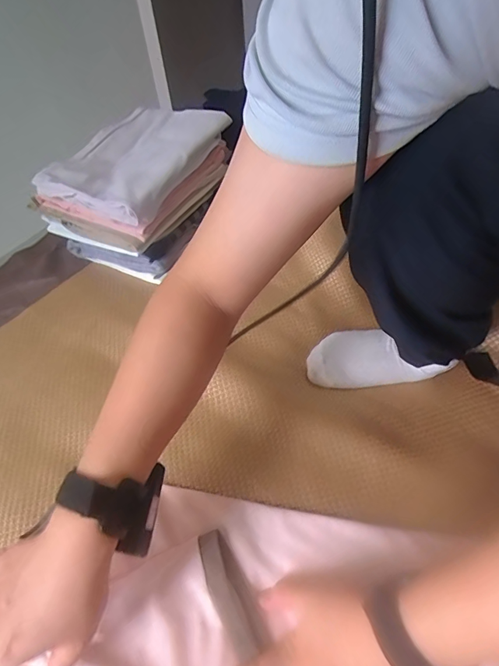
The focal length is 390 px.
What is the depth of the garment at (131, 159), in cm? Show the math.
Endpoints: (32, 183), (230, 119)
Physical size ≈ 31.3 cm
Size in the image = sqrt((230 - 32)^2 + (183 - 119)^2) = 208 px
Distance = focal length * physical size / size in the image = 390 * 31.3 / 208 = 58.7 cm
